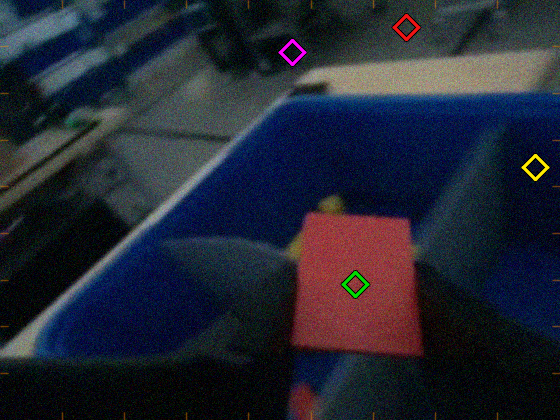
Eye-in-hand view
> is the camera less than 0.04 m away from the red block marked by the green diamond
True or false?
false
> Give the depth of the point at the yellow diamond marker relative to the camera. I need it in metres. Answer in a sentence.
From the lens, the point at the yellow diamond marker is about 0.34 m away.
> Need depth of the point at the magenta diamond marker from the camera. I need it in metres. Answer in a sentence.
The camera sees the point at the magenta diamond marker at a depth of 3.57 m.
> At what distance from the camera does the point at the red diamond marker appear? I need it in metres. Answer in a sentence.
The range from the camera to the point at the red diamond marker is 2.91 m.
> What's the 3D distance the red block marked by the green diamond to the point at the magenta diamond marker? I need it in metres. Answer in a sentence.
The red block marked by the green diamond and the point at the magenta diamond marker sit about 3.79 m from each other.
